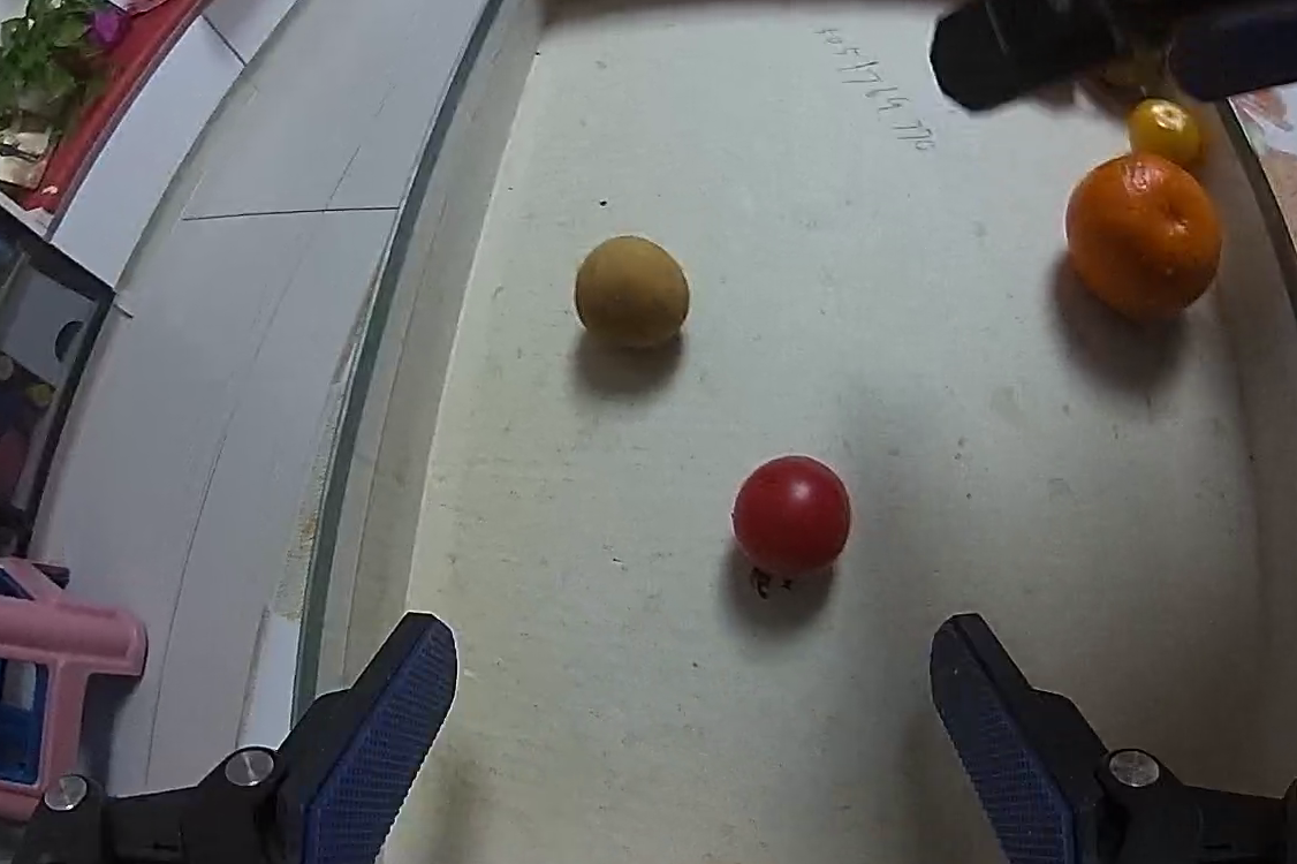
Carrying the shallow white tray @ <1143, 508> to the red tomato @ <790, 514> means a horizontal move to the left in the frame.
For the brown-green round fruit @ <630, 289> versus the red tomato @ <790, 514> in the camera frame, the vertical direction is up.
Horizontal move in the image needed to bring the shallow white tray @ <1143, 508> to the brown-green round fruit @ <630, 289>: left.
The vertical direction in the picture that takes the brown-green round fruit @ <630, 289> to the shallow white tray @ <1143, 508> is down.
